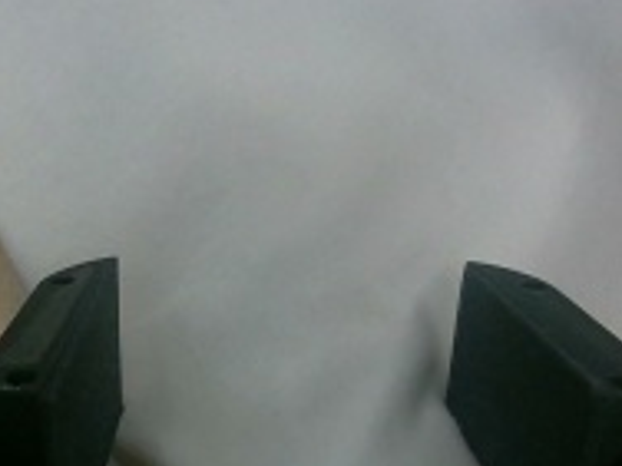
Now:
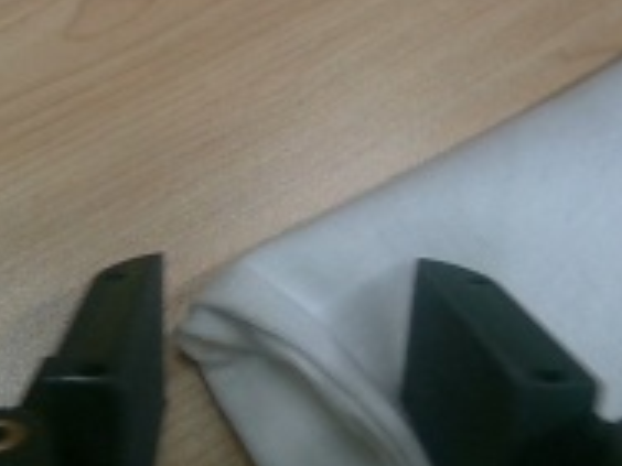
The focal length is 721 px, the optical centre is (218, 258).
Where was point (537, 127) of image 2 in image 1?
out of view
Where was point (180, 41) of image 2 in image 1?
out of view
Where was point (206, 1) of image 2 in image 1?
out of view
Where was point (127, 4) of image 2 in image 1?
out of view
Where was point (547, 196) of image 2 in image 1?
out of view
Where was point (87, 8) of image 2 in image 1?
out of view
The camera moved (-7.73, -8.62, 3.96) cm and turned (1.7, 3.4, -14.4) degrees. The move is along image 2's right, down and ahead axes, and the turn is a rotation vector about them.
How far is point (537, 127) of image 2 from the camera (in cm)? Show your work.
Same point in image 1: out of view, so can't triangulate
Depth ≈ 12.5 cm
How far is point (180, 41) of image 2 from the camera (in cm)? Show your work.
Same point in image 1: out of view, so can't triangulate
Depth ≈ 14.4 cm
